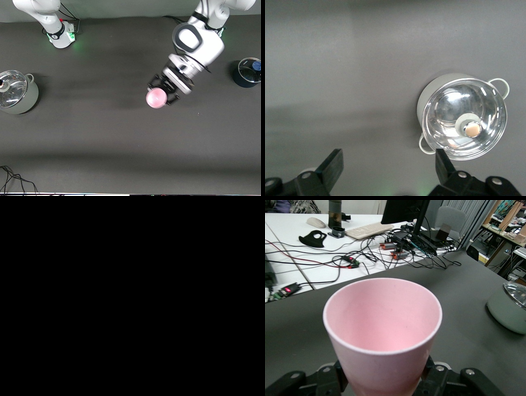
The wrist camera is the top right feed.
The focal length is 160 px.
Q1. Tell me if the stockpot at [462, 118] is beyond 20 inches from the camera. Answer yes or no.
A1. No

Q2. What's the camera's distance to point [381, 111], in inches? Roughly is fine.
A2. About 23 inches

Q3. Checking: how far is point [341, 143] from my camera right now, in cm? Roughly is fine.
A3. About 61 centimeters

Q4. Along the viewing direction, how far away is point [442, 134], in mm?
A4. About 527 millimeters

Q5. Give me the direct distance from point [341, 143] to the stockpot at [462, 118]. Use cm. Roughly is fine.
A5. About 45 centimeters

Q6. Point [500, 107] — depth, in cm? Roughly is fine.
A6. About 45 centimeters

